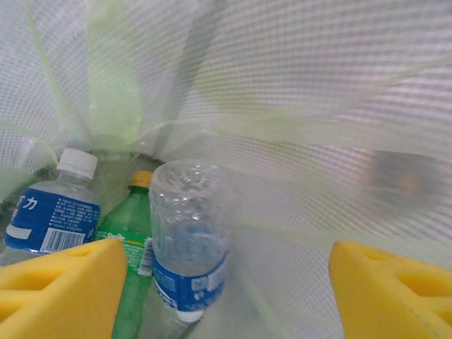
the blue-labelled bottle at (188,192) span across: 5.8cm.
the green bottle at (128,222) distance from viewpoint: 24.4cm.
